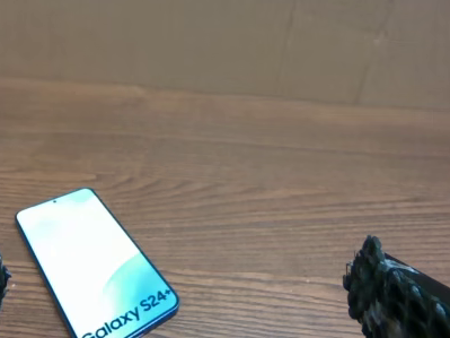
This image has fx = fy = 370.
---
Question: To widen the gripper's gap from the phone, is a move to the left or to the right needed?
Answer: right

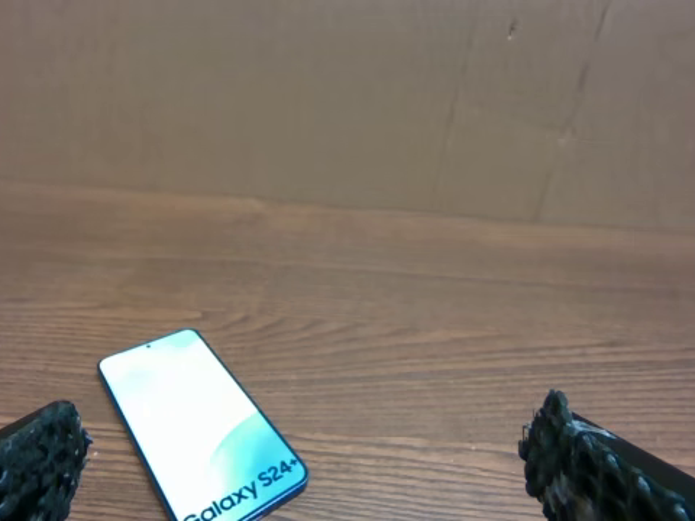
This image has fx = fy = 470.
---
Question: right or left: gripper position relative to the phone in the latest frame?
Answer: right

